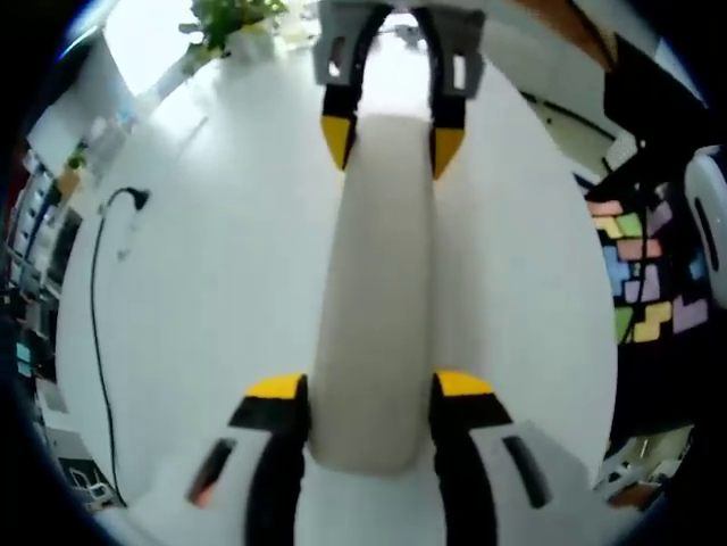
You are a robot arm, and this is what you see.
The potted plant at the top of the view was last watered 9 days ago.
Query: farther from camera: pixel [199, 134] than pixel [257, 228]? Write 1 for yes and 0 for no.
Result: 1
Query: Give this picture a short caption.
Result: Grippers holding a pale object
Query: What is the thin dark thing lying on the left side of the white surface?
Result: It is a black cable.
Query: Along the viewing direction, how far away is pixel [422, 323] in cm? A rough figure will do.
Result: 10
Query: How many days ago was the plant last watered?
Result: The plant was last watered 9 days ago.
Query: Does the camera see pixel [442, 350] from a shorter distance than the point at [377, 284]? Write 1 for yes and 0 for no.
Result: 0
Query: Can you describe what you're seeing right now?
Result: A long, pale object is held between black and yellow gripper fingers above a white surface, with a cluttered room around it.
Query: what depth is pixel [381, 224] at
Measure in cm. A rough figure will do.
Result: 12
